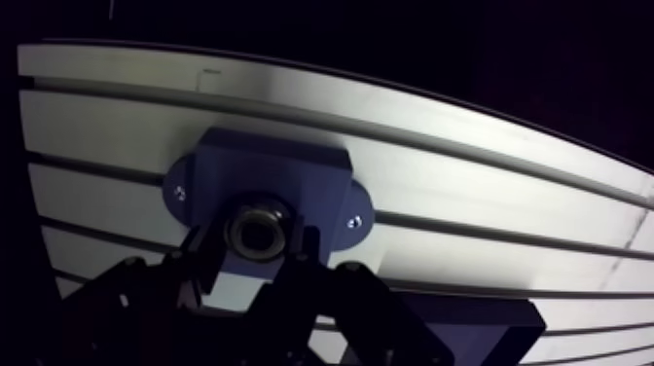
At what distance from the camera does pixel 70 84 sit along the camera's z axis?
175mm

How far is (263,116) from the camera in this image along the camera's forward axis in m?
0.19

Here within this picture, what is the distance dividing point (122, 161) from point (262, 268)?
102 millimetres

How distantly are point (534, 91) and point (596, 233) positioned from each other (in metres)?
0.14

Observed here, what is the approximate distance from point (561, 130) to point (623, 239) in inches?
5.53

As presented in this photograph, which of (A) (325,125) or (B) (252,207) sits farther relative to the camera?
(A) (325,125)

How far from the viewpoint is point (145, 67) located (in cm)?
17.0

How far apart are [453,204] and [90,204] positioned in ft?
0.74

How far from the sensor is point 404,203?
0.21m

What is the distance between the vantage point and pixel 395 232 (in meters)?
0.22

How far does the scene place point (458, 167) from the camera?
204 mm

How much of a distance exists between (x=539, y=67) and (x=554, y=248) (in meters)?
0.14

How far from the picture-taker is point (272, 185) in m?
0.18

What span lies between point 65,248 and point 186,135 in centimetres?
13.9

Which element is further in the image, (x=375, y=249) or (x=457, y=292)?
(x=457, y=292)

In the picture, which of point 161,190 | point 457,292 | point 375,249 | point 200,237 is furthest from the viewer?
point 457,292

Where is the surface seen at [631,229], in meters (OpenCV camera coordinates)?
(0.260, 0.031, 0.234)

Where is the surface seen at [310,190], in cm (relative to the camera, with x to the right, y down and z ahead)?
(-0.6, -0.1, 18.0)

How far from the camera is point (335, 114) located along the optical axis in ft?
0.61

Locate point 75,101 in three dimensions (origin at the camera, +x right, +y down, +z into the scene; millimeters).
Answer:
(-142, -52, 174)

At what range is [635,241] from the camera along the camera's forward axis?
242 millimetres

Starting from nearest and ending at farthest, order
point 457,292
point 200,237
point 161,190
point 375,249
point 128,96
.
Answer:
point 200,237 < point 128,96 < point 161,190 < point 375,249 < point 457,292

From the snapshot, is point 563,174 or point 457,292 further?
point 457,292
